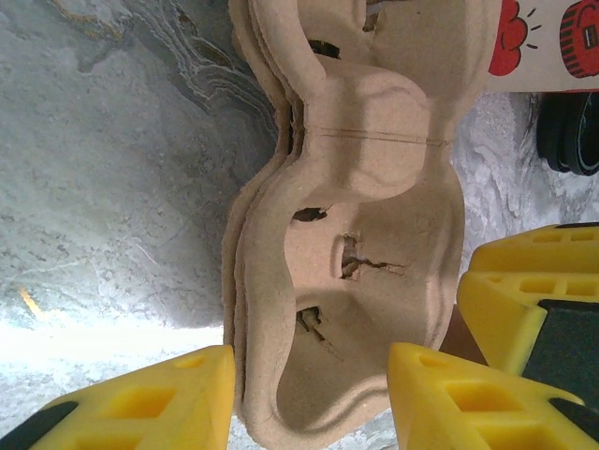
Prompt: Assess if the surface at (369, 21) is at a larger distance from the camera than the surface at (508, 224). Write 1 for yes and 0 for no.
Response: 0

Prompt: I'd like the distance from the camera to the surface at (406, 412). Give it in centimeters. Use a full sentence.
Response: The z-distance from the camera to the surface at (406, 412) is 7.7 cm.

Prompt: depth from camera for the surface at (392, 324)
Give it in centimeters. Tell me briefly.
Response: The scene depth at the surface at (392, 324) is 16.8 cm.

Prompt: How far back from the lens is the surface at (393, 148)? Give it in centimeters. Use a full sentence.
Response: Along the camera's viewing axis, the surface at (393, 148) is 11.5 cm out.

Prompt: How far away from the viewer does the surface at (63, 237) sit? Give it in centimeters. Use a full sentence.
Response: From the viewpoint of this photo, the surface at (63, 237) is 11.4 cm away.

